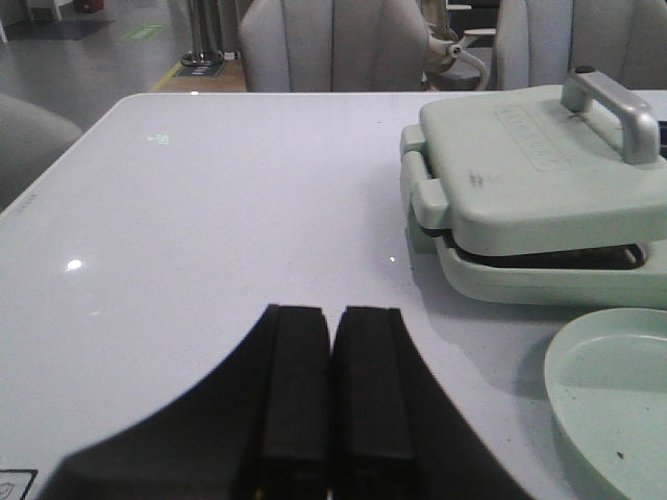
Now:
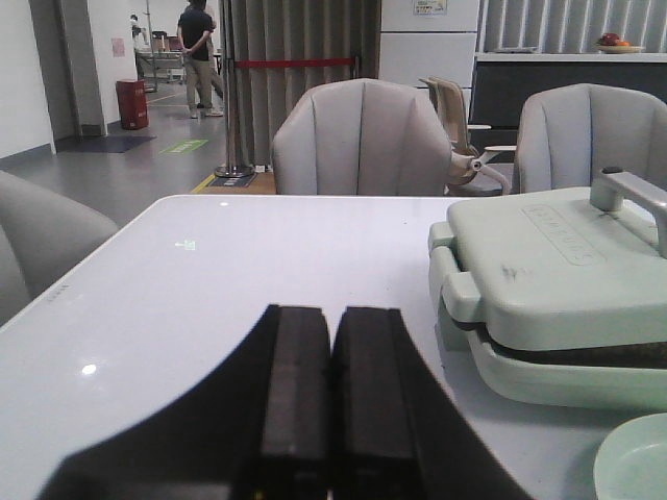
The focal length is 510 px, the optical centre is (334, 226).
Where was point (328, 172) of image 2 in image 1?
[301, 63]
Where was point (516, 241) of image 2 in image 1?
[486, 146]
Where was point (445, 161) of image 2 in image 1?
[422, 51]
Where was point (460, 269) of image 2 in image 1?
[430, 175]
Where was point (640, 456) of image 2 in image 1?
[587, 347]
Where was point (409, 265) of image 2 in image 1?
[382, 167]
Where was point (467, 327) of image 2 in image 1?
[434, 233]
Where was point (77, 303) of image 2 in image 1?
[48, 215]
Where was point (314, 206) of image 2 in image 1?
[285, 105]
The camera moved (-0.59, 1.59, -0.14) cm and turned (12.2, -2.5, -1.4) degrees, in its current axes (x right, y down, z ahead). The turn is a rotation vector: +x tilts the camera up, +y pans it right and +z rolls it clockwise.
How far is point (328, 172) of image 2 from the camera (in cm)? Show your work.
Same point in image 1: (301, 63)
Lens distortion: small
With the camera's turn undone = (301, 63) rotated by (-12.2, 2.5, 1.4) degrees = (327, 176)
Parallax in y = 176 - 172 = 4 px, too small to triangulate
Depth by eye: about 149.0 cm
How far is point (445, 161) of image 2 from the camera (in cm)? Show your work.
Same point in image 1: (422, 51)
Lens distortion: small
With the camera's turn undone = (422, 51) rotated by (-12.2, 2.5, 1.4) degrees = (443, 167)
Parallax in y = 167 - 161 = 6 px, too small to triangulate
Depth by eye: about 133.7 cm
